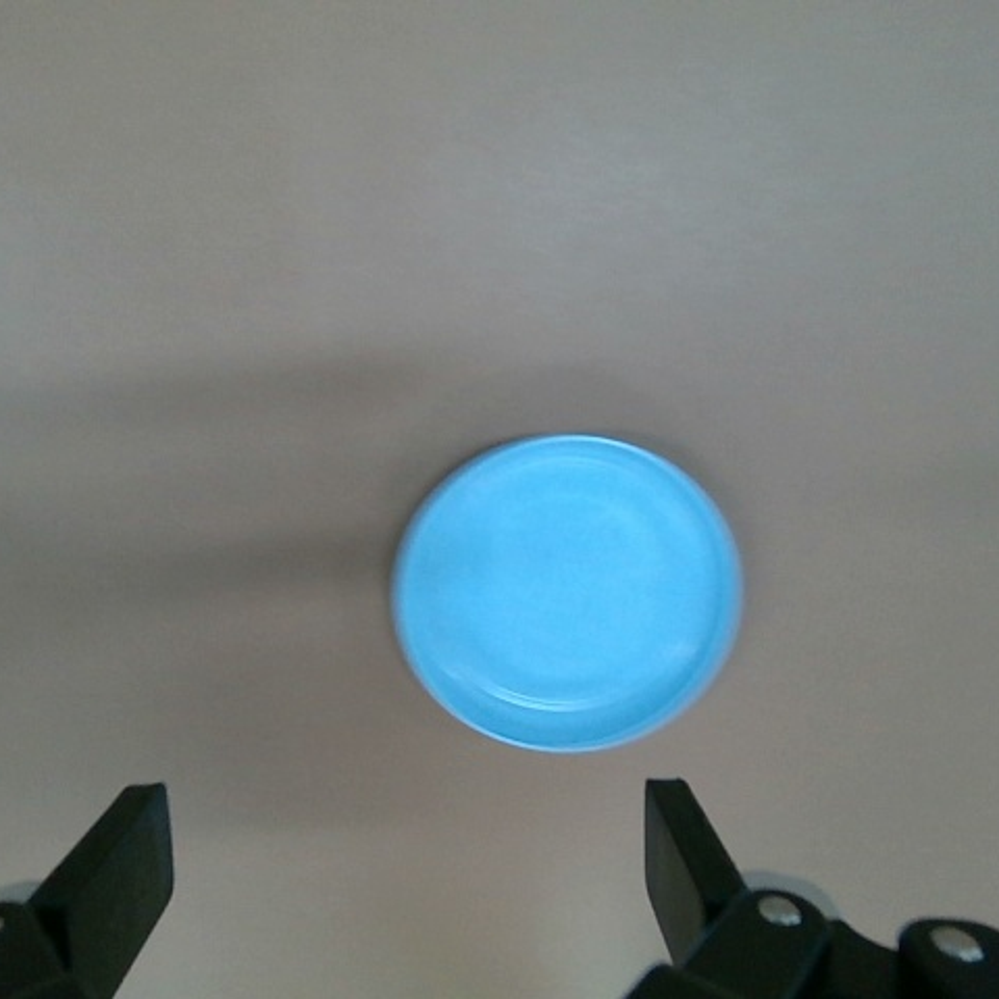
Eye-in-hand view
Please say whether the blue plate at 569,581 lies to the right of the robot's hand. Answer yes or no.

yes

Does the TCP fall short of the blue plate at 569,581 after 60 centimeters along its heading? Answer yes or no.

no

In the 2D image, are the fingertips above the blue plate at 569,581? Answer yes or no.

no

